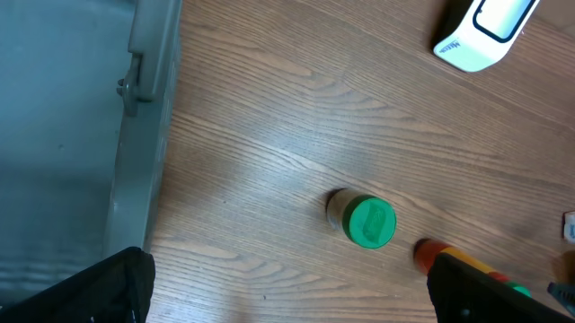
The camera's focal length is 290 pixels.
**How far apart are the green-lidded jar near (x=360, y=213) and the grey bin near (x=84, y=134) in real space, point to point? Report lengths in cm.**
approximately 35.6 centimetres

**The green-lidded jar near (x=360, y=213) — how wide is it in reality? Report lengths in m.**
approximately 0.059 metres

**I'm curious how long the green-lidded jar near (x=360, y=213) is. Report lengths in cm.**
approximately 9.8 centimetres

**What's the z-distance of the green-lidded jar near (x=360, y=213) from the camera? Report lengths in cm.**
approximately 36.0 centimetres

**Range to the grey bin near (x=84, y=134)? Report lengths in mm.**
approximately 359 millimetres

